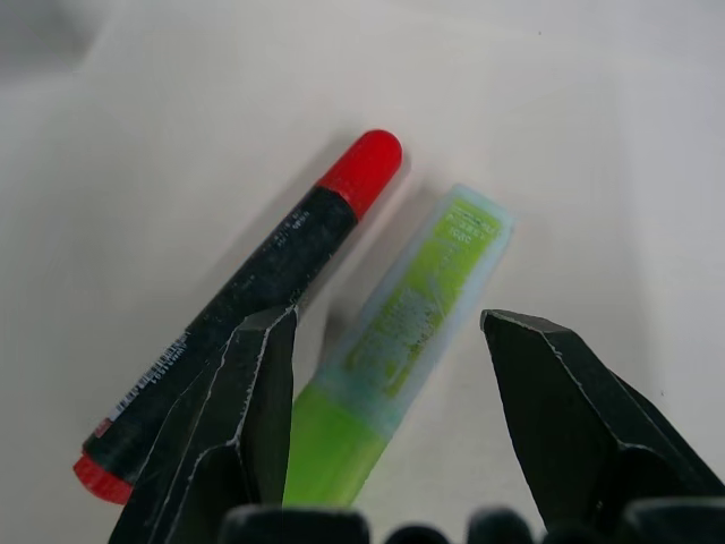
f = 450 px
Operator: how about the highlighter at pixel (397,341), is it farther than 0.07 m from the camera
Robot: Yes
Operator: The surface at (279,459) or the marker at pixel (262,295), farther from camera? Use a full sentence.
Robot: Between the surface at (279,459) and the marker at pixel (262,295), the object deeper in the scene is the marker at pixel (262,295).
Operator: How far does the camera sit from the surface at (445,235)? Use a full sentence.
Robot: The image puts the surface at (445,235) at a depth of 0.142 m.
